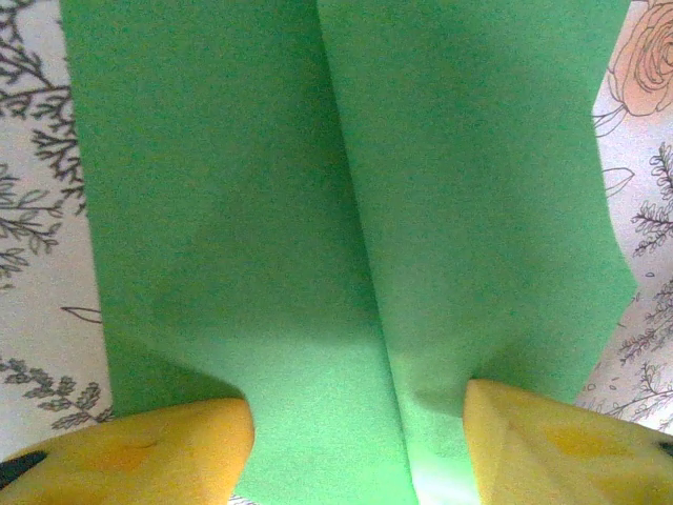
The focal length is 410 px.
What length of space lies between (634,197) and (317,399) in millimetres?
101

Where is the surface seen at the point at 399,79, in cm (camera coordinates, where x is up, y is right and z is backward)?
(3.0, 1.0, -7.1)

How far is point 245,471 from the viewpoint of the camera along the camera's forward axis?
0.10 m

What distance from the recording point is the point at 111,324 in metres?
0.07

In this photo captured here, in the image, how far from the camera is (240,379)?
0.280 ft

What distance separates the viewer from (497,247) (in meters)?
0.09

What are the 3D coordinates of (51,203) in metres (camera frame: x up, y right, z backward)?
(0.007, -0.043, -0.060)

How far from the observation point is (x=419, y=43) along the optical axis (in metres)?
0.07

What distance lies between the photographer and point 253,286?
0.257ft

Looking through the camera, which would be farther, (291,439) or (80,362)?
(291,439)

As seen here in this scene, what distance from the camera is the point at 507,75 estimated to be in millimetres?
79

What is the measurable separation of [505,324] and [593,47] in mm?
65

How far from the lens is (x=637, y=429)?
0.220ft

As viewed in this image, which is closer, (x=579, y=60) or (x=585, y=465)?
(x=585, y=465)

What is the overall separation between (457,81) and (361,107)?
0.02 m

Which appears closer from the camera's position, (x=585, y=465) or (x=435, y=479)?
(x=585, y=465)

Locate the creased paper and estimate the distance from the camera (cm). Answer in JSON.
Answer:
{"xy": [347, 210], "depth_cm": 8.0}

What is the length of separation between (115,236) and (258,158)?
0.03 meters
